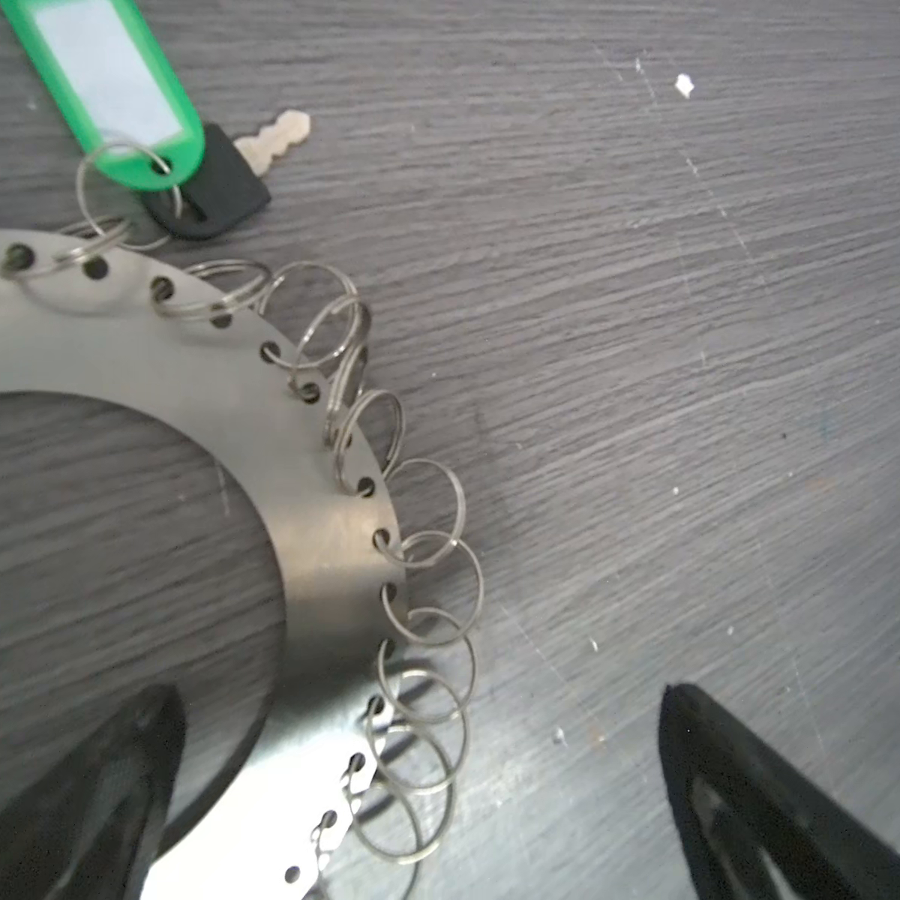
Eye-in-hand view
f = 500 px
Q: In the eye-in-hand camera, how far vertically is the green plastic key tag at pixel <89, 42> from the gripper's approach line? A rough figure will do.
A: up by 11 cm
Q: to reach the green plastic key tag at pixel <89, 42> do the jaws go right? Write 1 for yes and 0 for no.
A: 0
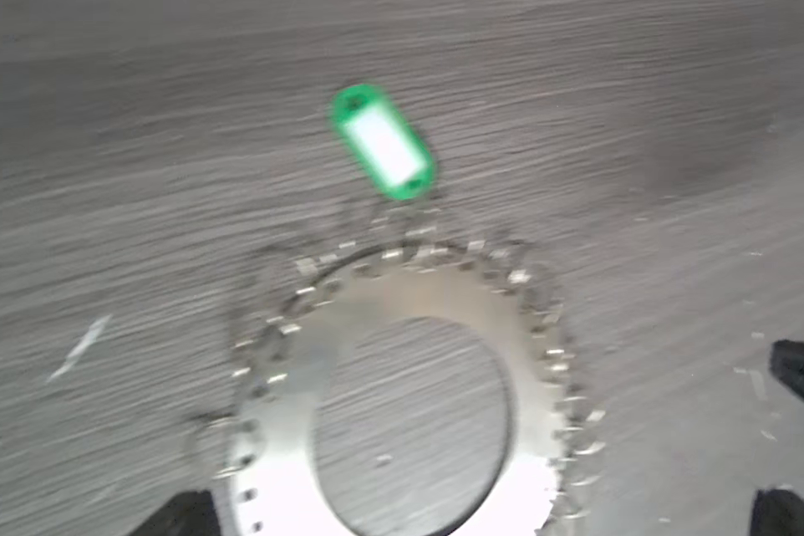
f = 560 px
Q: to reach the green plastic key tag at pixel <399, 163> do the jaws go right? Write 1 for yes and 0 for no.
A: 0
